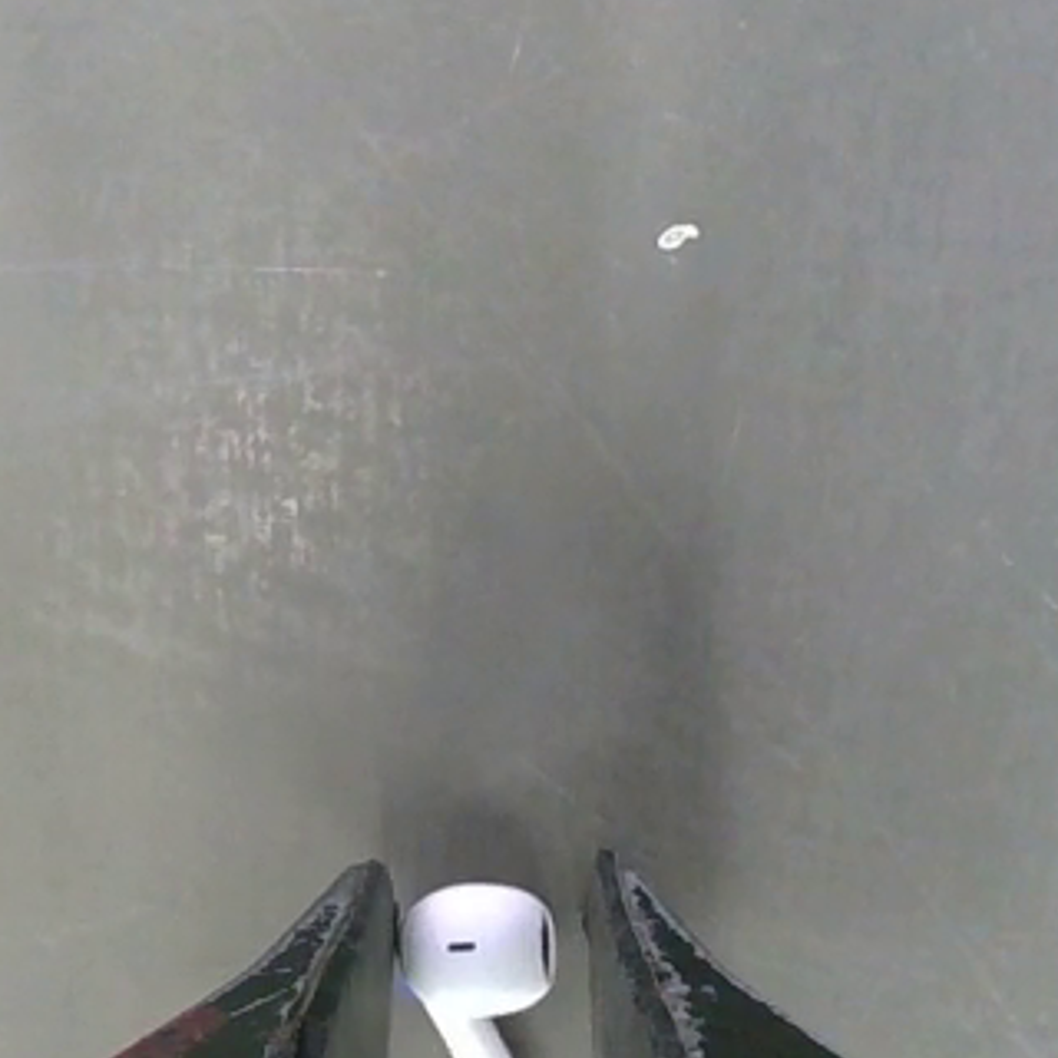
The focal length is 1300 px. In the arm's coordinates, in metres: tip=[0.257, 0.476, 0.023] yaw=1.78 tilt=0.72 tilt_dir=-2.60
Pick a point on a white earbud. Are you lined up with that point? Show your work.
White earbud: pixel (477, 940)
Spot straight below the gripper: (492, 893)
Error right in the image ≈ -0.002 m
Error up in the image ≈ -0.006 m
Image right, in the arm's axes = (cos(yaw), sin(yaw)) = (cos(1.78), sin(1.78)) = (-0.208, 0.978)
Image up, in the arm's axes = (-sin(yaw), cos(yaw)) = (-0.978, -0.208)
Move = error right * image right + error up * image up = -0.002 * (-0.208, 0.978) + (-0.006) * (-0.978, -0.208) = (0.006, -0.001) m
Goal = tip + move = (0.257, 0.476) + (0.006, -0.001) = (0.263, 0.475) m
Distance to move = sqrt(0.006^2 + (-0.001)^2) = 0.006 m
Lined up (within 0.02 m)? 0.006 < 0.02, so yes
